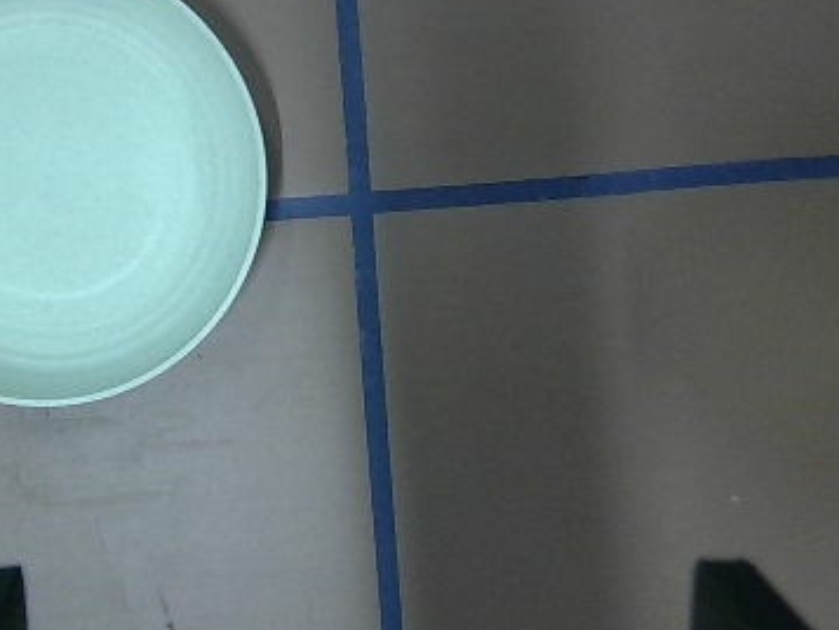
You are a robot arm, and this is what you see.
Question: fingertips to the green plate at (x=38, y=172) under 20 cm? Answer yes or no.
Answer: no

